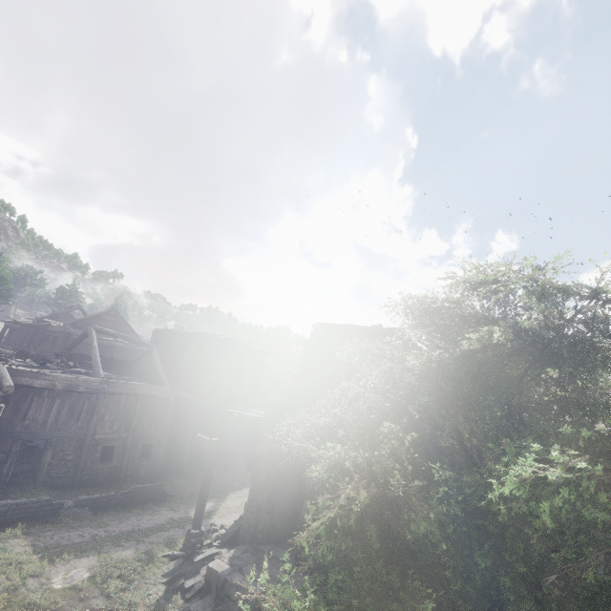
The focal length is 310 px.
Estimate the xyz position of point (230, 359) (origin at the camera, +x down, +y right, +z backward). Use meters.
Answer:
(4.74, -6.59, -26.84)

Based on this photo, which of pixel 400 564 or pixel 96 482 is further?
pixel 96 482

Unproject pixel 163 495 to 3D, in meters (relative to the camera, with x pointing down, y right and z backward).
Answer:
(11.19, -8.37, -18.05)

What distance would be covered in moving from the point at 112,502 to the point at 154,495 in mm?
2397

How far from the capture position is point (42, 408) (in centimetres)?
1611

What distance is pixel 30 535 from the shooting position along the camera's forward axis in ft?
38.7

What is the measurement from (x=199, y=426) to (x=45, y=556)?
51.9 ft

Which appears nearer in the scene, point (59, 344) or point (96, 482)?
point (96, 482)

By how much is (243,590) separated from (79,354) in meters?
21.2

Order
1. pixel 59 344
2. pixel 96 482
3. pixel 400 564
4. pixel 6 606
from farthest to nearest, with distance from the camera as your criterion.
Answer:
pixel 59 344 → pixel 96 482 → pixel 6 606 → pixel 400 564

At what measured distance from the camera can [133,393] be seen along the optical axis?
1975 centimetres

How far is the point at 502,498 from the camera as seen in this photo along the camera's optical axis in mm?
4641

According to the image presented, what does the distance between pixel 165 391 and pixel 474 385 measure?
833 inches

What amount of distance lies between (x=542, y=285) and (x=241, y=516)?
15.3 metres

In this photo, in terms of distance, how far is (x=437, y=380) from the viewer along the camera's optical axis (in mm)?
5723

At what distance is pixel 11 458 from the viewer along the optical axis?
15.0 metres

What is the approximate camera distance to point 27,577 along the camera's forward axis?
9734mm

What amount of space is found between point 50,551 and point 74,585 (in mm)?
2258

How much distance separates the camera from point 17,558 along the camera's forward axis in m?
10.4

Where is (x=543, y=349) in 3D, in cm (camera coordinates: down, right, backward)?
(66, 356, -457)

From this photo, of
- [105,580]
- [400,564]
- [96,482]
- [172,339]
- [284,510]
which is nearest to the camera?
[400,564]

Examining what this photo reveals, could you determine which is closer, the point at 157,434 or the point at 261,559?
the point at 261,559

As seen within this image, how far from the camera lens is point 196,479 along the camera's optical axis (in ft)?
73.2
